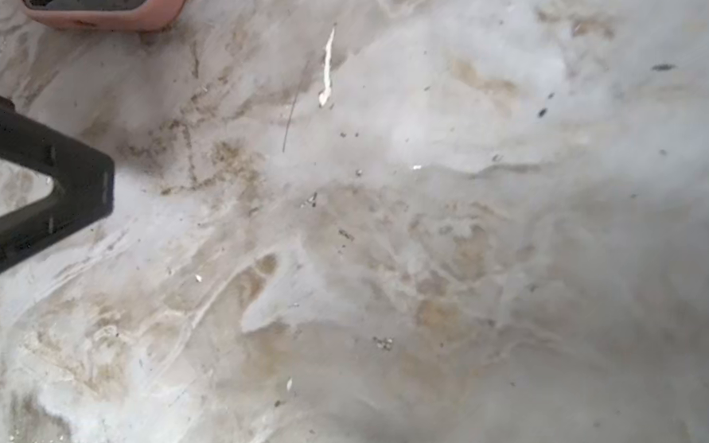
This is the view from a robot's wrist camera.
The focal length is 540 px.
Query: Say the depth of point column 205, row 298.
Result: 14.9 cm
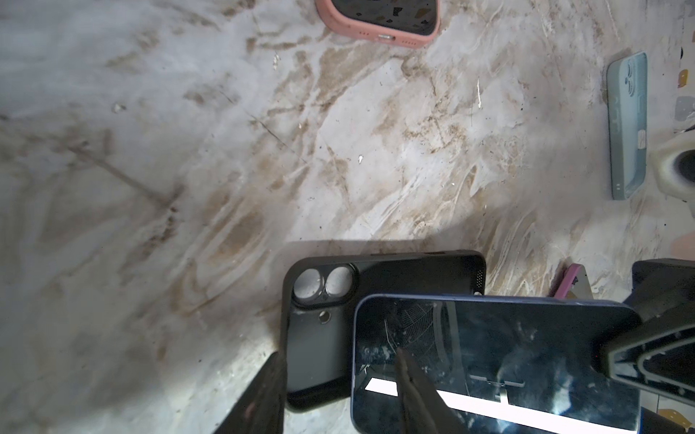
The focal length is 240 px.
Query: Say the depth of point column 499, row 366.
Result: 12.1 cm
